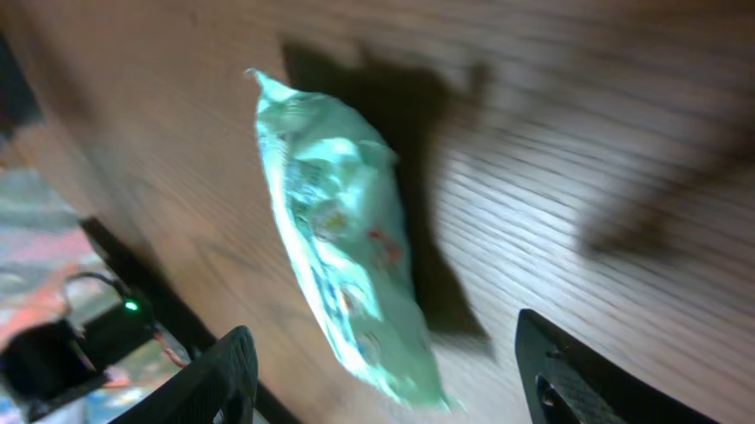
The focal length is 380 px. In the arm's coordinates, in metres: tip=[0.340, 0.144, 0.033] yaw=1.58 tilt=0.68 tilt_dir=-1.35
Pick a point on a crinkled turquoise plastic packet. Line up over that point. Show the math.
Crinkled turquoise plastic packet: at (328, 159)
Spot straight below the gripper: (464, 255)
Error right in the image ≈ -0.036 m
Error up in the image ≈ 0.033 m
Image right, in the arm's axes = (cos(yaw), sin(yaw)) = (cos(1.58), sin(1.58)) = (-0.009, 1.000)
Image up, in the arm's axes = (-sin(yaw), cos(yaw)) = (-1.000, -0.009)
Move = error right × image right + error up × image up = -0.036 × (-0.009, 1.000) + 0.033 × (-1.000, -0.009) = (-0.033, -0.036) m
New position = tip + move = (0.340, 0.144) + (-0.033, -0.036) = (0.307, 0.108) m
Length of the move = √((-0.033)² + (-0.036)²) = 0.049 m
Lined up to begin with (within 0.02 m)? 0.049 ≥ 0.02, so no
